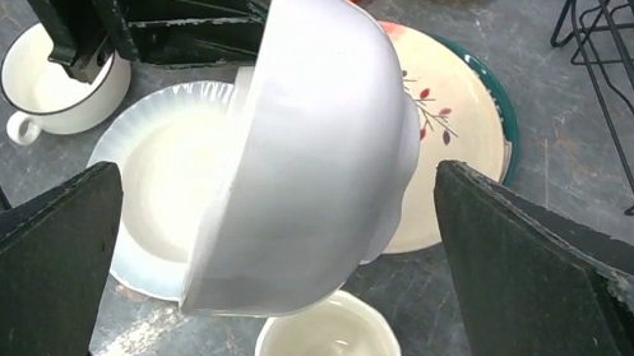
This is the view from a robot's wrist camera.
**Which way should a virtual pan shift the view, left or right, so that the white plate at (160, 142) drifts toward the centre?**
left

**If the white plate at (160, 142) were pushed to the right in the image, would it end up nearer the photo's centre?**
yes

